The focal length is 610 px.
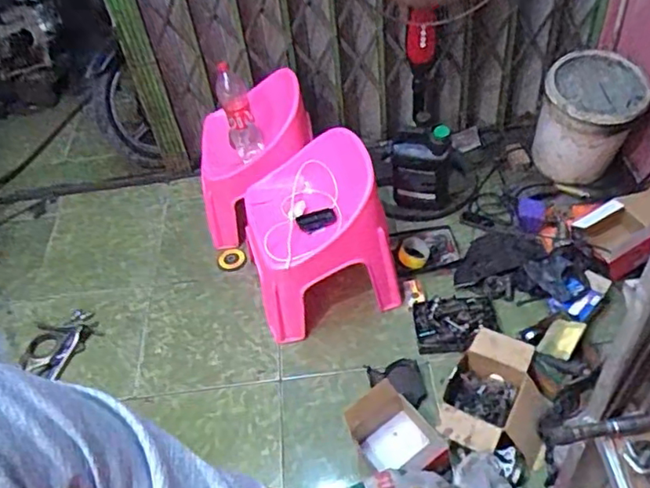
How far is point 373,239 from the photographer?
1.593 meters

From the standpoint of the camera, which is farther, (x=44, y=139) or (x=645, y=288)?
(x=44, y=139)

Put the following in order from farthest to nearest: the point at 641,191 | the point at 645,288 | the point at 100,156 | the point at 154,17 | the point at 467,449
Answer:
the point at 100,156
the point at 154,17
the point at 641,191
the point at 467,449
the point at 645,288

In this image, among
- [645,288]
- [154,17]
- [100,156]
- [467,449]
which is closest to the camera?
[645,288]

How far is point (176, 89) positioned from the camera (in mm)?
2066

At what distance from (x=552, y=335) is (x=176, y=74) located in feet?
4.642

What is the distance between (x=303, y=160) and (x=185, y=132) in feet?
2.093

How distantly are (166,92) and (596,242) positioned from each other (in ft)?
4.700

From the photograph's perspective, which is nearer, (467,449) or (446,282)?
(467,449)

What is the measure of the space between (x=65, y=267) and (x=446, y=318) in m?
1.228

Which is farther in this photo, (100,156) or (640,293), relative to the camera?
(100,156)

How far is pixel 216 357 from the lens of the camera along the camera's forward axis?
5.591ft

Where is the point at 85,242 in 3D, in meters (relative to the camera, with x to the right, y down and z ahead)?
(-0.802, -0.007, 2.043)

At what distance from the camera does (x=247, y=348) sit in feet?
5.574

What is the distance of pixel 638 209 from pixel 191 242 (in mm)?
1346

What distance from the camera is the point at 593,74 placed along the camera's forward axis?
176.1 cm

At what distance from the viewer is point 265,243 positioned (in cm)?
165.7

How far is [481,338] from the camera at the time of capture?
58.45 inches

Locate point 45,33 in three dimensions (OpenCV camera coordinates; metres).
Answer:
(-1.192, -0.897, 2.589)

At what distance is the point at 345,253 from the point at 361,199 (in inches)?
5.83

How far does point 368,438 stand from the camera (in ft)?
4.693

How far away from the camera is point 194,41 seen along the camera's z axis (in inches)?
76.99

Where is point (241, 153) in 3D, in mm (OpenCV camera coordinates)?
(-266, -288, 1935)
